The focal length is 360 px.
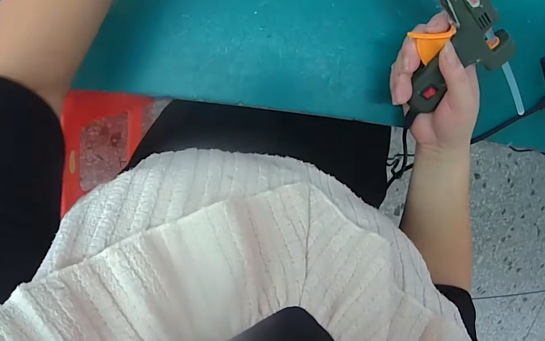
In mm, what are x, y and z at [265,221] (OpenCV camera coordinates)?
(-4, 32, 231)

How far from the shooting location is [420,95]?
0.293 metres

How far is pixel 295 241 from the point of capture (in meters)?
0.231

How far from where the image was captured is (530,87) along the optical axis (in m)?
0.332

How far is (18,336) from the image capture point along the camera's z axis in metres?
0.110

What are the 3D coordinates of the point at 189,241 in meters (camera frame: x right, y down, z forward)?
(-0.043, 0.038, 0.188)

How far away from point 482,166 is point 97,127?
1294mm

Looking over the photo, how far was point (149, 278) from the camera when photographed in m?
0.163

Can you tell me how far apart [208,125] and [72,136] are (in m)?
0.325

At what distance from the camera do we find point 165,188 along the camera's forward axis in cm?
21.0

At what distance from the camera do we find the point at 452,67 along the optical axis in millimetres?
251

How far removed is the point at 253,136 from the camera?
52.3cm

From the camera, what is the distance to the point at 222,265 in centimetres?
18.6

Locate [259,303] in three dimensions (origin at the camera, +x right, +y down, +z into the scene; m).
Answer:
(-0.005, 0.074, 0.194)
